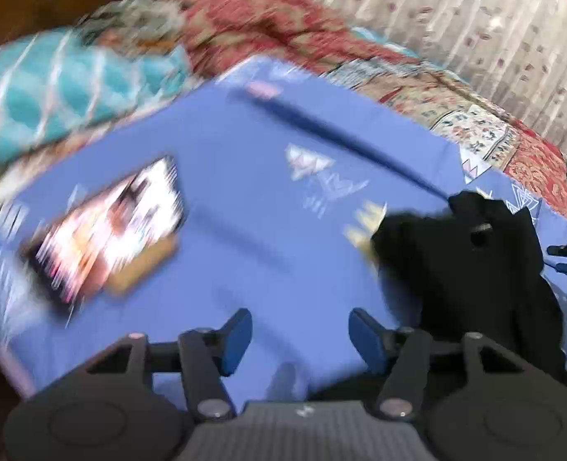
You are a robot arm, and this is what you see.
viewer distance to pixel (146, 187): 0.24 metres
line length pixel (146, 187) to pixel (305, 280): 0.16 metres
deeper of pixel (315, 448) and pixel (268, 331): pixel (268, 331)
